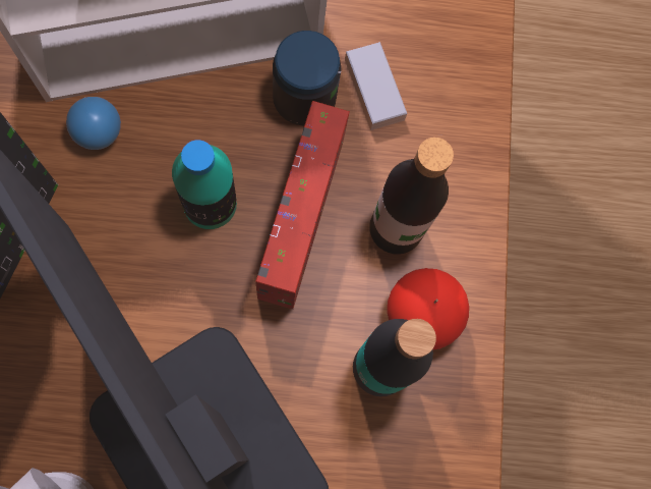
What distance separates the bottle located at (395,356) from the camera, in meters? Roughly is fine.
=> 0.69 m.
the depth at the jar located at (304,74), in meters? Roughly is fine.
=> 0.85 m.
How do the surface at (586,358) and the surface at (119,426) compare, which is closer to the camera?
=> The surface at (119,426).
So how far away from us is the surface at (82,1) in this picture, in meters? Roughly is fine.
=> 0.80 m.
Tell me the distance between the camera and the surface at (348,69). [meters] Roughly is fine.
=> 0.96 m.
